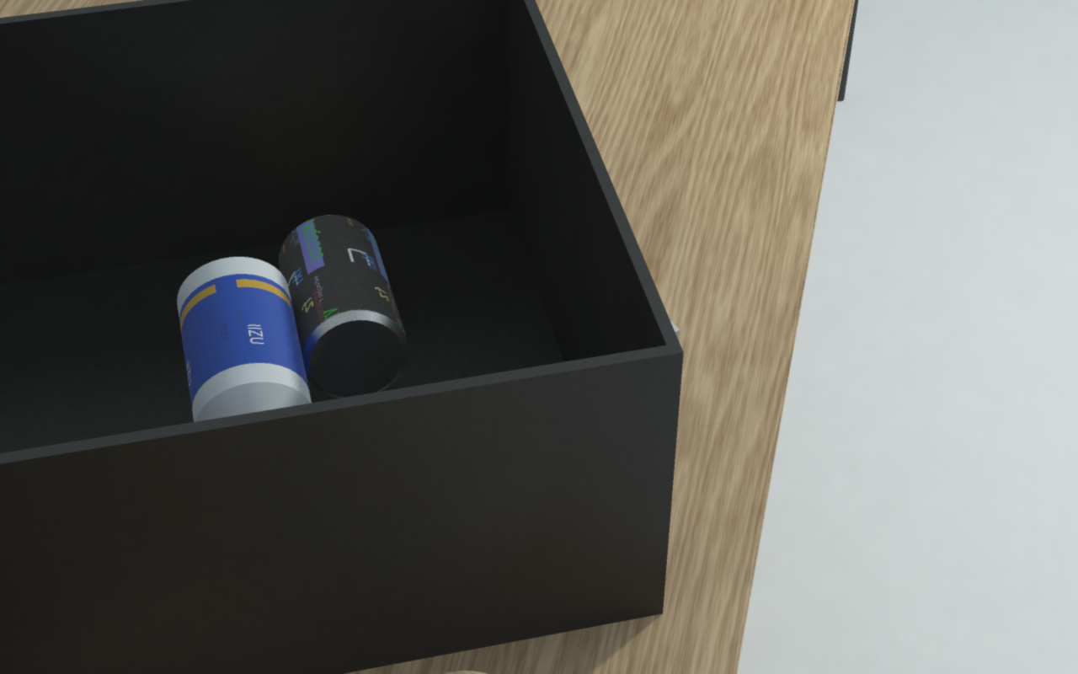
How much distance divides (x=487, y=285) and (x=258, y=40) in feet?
0.79

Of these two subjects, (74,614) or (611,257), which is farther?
(611,257)

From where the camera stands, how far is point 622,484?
1003 millimetres

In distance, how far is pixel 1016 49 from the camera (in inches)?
113.83

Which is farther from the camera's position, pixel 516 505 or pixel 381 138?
pixel 381 138

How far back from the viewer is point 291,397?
3.413ft

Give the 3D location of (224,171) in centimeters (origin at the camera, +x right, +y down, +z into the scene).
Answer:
(-22.4, -11.8, 128.3)

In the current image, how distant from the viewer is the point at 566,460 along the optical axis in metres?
0.98

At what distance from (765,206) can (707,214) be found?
47 mm

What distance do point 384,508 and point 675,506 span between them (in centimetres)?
25.2

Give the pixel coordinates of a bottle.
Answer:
(240,339)

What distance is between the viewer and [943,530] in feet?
7.08

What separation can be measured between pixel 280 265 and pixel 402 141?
0.562 feet

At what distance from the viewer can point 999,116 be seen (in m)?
2.76

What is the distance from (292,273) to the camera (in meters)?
1.15

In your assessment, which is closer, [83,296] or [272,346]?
[272,346]

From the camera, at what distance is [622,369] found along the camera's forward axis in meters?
0.94

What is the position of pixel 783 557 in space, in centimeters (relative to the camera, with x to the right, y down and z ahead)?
(28.9, 26.0, 212.8)
